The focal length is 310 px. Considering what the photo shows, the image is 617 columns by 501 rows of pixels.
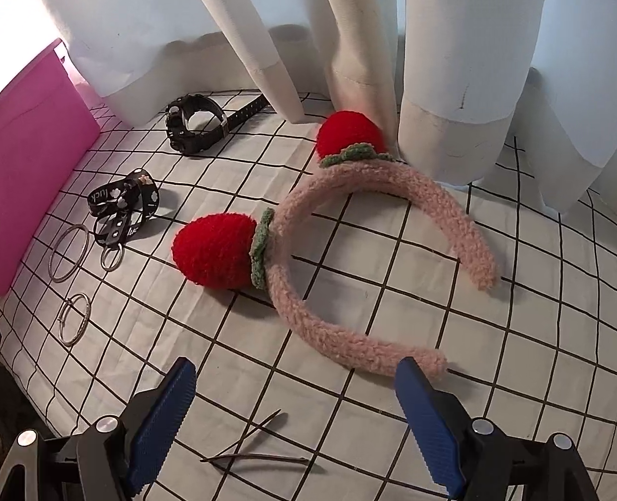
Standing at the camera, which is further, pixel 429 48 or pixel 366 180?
pixel 366 180

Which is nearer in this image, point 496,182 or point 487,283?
point 487,283

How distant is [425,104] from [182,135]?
220 millimetres

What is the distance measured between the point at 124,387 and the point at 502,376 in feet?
0.91

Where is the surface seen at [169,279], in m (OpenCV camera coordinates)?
(-0.113, 0.021, 0.230)

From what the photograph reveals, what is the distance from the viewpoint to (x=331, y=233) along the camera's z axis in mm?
230

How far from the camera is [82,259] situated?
263mm

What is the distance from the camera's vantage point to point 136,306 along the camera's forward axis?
0.22m

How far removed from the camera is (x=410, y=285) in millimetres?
202

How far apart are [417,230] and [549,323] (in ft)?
0.42

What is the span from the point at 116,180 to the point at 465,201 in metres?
0.37

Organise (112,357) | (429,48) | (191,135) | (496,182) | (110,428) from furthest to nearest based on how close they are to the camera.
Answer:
(191,135), (496,182), (112,357), (429,48), (110,428)

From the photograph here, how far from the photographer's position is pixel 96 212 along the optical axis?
0.27 metres

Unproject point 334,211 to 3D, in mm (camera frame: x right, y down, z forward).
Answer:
(20, -30, 239)

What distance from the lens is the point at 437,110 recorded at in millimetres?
181

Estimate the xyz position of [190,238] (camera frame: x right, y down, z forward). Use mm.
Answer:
(-79, -10, 198)

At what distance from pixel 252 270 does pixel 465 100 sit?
179mm

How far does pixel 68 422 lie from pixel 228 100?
39.8 centimetres

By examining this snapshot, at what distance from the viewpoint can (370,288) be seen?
0.674 feet

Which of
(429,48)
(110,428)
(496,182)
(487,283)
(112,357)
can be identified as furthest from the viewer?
(496,182)

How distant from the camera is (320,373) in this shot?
0.18 m

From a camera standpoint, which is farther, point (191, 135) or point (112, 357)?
point (191, 135)

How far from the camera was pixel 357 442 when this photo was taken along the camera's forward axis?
0.16m
